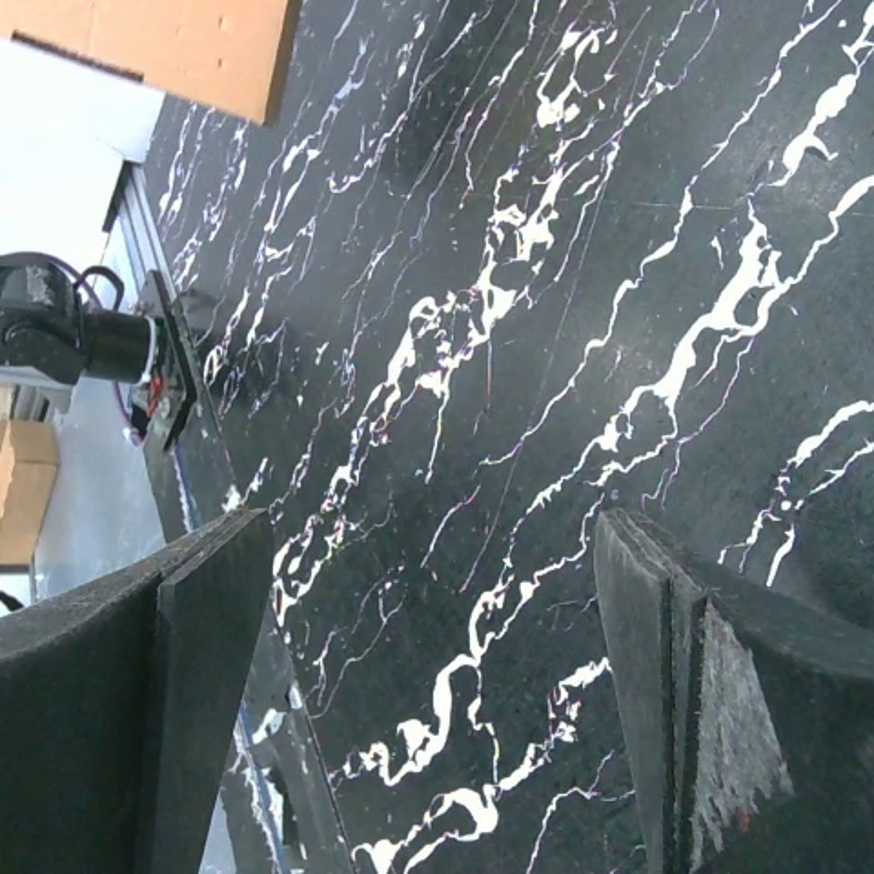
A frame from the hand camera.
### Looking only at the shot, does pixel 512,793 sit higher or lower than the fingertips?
Lower.

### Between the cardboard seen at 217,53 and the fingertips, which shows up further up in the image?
The cardboard seen at 217,53.

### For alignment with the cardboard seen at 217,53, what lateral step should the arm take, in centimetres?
11.2 cm to the left.

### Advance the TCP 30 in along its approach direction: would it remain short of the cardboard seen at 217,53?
No.

